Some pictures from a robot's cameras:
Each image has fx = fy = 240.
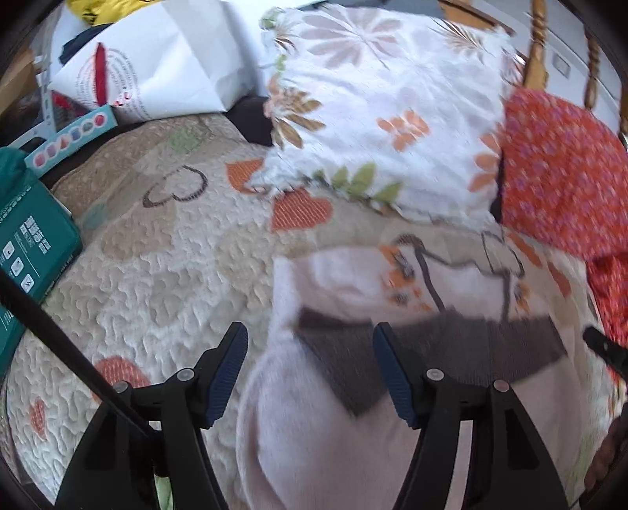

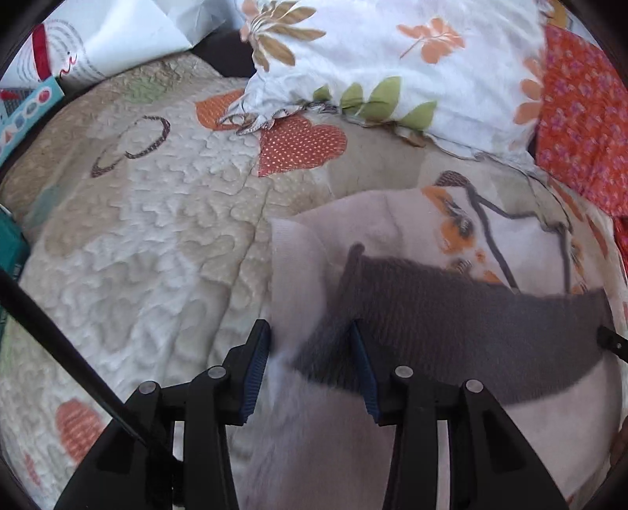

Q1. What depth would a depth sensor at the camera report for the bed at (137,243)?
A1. approximately 14.5 centimeters

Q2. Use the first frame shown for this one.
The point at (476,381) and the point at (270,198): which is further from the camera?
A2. the point at (270,198)

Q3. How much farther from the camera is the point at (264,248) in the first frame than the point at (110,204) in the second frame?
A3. 11.8 centimeters

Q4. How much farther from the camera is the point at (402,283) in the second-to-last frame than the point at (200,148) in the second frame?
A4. 6.8 centimeters

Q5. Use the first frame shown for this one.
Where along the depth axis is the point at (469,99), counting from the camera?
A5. approximately 24.5 centimeters

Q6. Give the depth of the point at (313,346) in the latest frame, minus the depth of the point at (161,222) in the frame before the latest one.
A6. -16.6 centimeters

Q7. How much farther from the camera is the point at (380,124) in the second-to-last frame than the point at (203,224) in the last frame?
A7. 14.2 centimeters

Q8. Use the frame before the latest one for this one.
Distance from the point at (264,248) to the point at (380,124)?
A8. approximately 24.2 centimeters

